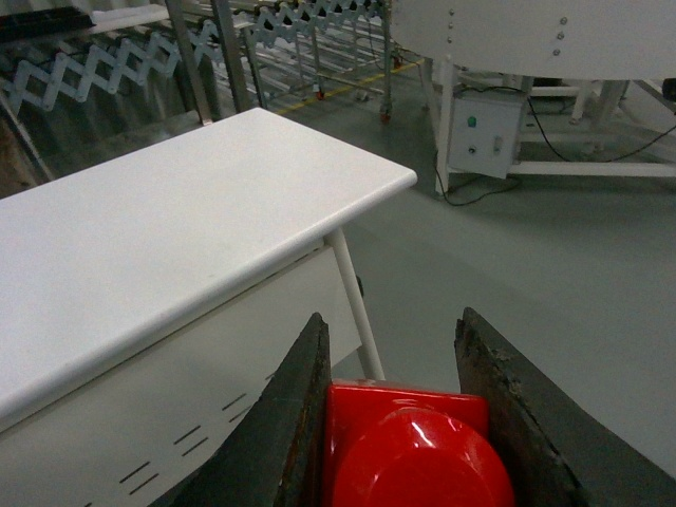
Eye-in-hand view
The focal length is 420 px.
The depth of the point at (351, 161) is 29 inches.
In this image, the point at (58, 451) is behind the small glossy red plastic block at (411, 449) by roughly 18 inches.
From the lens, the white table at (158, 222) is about 26 inches away.
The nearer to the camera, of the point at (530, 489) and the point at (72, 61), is the point at (530, 489).
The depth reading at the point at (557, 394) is 3 inches.
